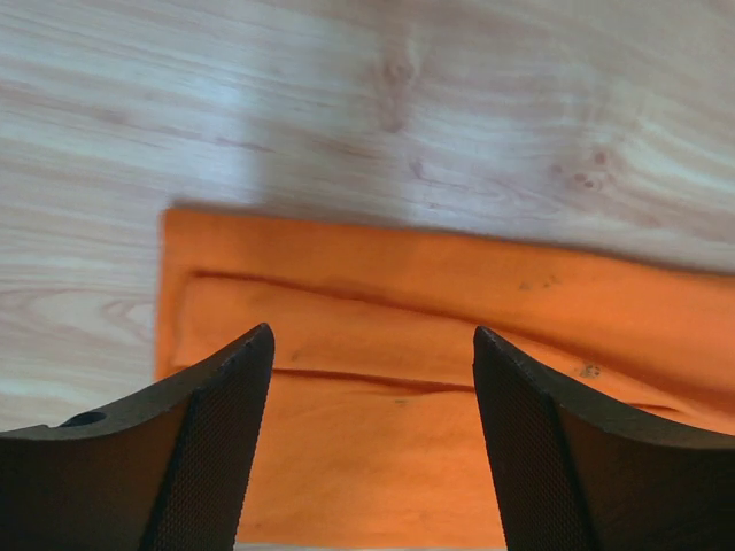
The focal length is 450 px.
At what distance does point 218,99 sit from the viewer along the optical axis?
16.2 cm

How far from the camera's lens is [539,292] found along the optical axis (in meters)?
0.210

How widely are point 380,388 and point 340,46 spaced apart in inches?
6.01

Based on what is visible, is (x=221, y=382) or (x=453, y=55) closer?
(x=221, y=382)

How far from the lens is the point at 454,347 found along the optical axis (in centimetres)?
21.8

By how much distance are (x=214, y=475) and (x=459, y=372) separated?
0.149 meters

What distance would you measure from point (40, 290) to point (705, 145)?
11.33 inches

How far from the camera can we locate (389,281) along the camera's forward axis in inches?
7.85

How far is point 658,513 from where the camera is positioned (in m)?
0.056

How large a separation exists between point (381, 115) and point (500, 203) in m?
0.062

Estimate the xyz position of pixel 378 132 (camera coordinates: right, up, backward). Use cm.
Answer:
(0.1, 5.6, -17.3)

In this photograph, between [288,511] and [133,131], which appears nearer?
[133,131]

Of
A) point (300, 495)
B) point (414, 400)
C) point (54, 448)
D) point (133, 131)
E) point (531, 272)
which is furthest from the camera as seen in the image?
point (300, 495)

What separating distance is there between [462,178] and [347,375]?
4.20 inches

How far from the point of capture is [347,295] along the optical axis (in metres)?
0.200

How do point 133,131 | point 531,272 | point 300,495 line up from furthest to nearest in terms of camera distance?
point 300,495
point 531,272
point 133,131

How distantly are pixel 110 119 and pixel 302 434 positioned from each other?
167 mm

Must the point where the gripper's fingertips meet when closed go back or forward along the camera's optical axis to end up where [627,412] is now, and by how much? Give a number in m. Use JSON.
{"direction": "back", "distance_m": 0.068}

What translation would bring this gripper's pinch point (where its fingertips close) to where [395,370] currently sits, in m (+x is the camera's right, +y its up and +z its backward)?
(0.011, -0.024, -0.070)

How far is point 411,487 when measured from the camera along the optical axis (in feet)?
0.843

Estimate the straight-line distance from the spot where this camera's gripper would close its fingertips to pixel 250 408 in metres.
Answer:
0.044

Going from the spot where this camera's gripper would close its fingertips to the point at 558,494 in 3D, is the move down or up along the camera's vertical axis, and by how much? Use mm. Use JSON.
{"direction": "down", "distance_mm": 19}

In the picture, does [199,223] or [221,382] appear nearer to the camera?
[221,382]

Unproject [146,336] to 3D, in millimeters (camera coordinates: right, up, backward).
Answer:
(-103, -26, -200)

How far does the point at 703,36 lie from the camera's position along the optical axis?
170 mm

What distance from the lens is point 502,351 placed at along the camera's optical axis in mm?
119

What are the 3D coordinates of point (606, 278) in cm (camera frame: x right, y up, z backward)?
(11.0, 0.0, -21.1)
